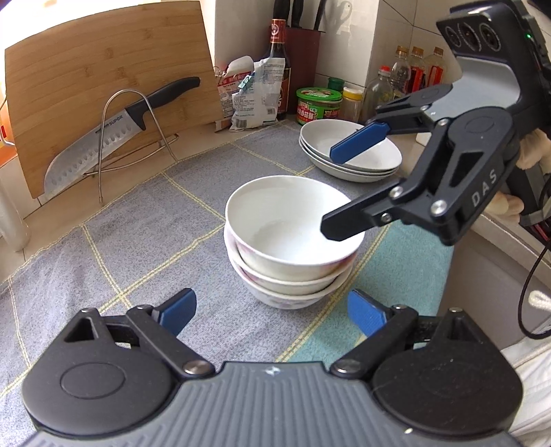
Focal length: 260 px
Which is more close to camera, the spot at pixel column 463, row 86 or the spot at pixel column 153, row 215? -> The spot at pixel column 463, row 86
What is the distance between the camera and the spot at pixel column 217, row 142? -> 46.1 cm
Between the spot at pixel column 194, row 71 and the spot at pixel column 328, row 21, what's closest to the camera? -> The spot at pixel column 194, row 71
